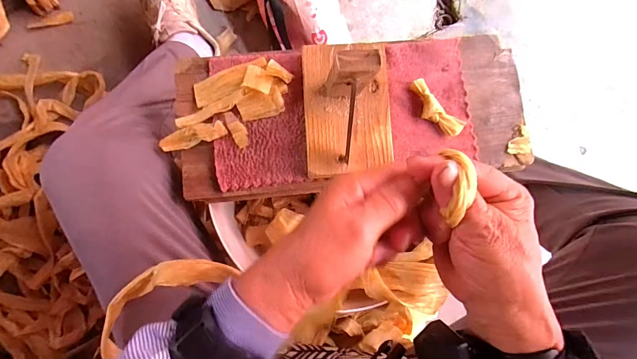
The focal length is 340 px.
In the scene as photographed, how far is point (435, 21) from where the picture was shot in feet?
2.46

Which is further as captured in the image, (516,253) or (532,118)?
(532,118)

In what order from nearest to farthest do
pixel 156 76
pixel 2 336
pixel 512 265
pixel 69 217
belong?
pixel 512 265 → pixel 69 217 → pixel 156 76 → pixel 2 336

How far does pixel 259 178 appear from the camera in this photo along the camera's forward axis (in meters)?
0.36

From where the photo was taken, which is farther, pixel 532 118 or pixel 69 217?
pixel 532 118

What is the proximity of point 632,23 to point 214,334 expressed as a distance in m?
0.92

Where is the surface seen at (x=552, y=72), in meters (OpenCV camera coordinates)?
(0.554, -0.254, 0.805)

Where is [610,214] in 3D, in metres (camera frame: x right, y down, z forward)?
(0.310, 0.037, 0.361)

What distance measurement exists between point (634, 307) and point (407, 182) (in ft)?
0.84

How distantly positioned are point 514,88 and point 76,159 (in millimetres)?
457

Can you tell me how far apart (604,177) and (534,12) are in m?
0.42

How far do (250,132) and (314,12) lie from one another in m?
0.33

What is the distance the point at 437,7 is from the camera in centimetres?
75.0

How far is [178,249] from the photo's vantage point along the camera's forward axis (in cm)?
35.4

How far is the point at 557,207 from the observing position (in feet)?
1.35

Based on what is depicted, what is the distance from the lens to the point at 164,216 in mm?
356

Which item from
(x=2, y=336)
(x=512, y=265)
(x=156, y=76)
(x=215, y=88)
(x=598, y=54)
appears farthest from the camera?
(x=598, y=54)

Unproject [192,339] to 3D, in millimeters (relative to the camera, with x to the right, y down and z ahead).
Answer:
(-79, 100, 212)

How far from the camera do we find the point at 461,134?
14.79 inches

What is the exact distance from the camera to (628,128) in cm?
65.8

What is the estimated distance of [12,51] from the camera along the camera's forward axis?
665 millimetres

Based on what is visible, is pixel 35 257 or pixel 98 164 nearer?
pixel 98 164

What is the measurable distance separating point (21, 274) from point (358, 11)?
0.82 metres
